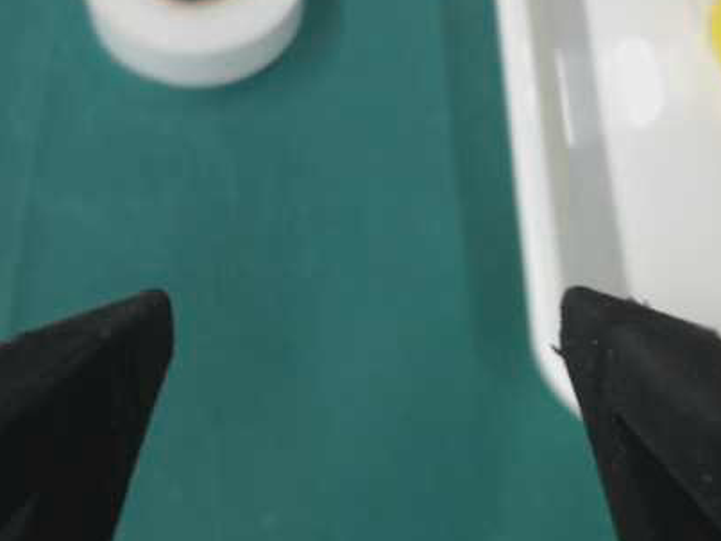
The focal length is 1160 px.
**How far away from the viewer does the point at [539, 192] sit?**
That's 34.6 centimetres.

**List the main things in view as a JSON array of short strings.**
["green surface", "round white object", "white tray", "yellow object", "two black gripper fingers"]

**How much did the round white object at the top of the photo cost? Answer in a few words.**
Can't tell from the photo.

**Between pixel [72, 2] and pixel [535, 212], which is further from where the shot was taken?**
Pixel [72, 2], by depth.

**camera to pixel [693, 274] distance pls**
37.3 centimetres or so.

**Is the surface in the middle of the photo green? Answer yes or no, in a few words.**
Yes, it's dark green.

